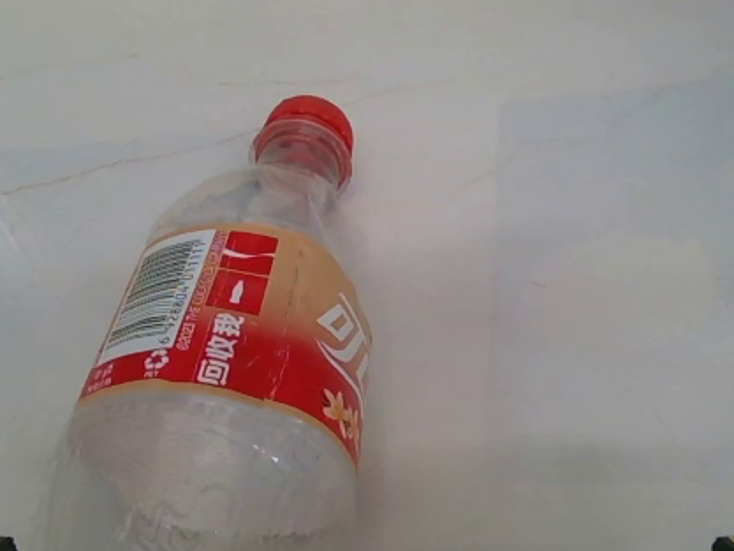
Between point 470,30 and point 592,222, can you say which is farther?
point 470,30

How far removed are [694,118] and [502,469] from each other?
0.519ft

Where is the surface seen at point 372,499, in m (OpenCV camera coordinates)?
(0.001, 0.055, 0.166)

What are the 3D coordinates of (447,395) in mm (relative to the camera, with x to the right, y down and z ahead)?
(22, 32, 185)

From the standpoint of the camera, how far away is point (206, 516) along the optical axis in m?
0.118

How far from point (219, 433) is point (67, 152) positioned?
8.09 inches

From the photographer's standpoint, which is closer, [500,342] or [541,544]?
[541,544]

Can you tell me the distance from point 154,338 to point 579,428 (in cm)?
10.7

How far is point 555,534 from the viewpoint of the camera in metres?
0.156

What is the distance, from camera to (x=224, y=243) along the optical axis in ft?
0.487

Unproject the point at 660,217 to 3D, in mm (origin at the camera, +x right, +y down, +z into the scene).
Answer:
(93, -18, 222)

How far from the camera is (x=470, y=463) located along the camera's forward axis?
17.1 centimetres

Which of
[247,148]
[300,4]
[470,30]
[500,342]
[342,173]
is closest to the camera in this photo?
[500,342]

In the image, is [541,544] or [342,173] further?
[342,173]

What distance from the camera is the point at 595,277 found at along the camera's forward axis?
208 millimetres

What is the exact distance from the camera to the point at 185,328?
0.431ft

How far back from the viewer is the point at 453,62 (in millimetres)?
296

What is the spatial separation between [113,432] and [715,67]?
10.21 inches

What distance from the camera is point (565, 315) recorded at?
0.653ft

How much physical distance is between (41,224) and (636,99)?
22.7 cm

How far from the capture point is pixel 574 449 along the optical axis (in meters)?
0.171

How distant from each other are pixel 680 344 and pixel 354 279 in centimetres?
9.5

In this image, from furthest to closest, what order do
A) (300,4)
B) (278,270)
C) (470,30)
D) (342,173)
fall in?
(300,4) → (470,30) → (342,173) → (278,270)
